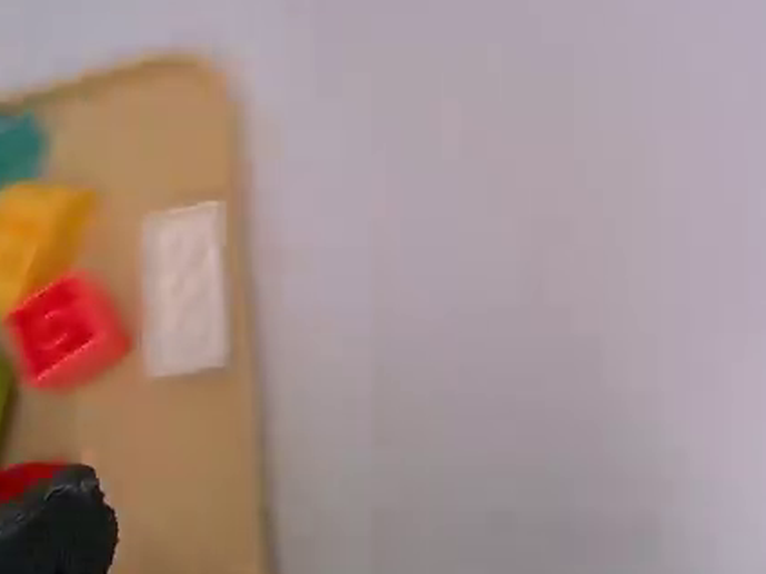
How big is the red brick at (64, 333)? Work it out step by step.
True size: about 3.7 cm
Edges: (40, 290), (90, 377)
Size in pixels = sqrt((90 - 40)^2 + (377 - 290)^2) = 100 px
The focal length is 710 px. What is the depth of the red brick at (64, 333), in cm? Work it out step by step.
Distance from the camera = focal length * true size / size in pixels = 710 * 3.7 / 100 = 26.3 cm
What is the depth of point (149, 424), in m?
0.262
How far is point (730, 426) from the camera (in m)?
0.228
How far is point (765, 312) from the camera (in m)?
0.237
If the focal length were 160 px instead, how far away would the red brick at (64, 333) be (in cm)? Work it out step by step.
Distance from the camera = focal length * true size / size in pixels = 160 * 3.7 / 100 = 5.9 cm
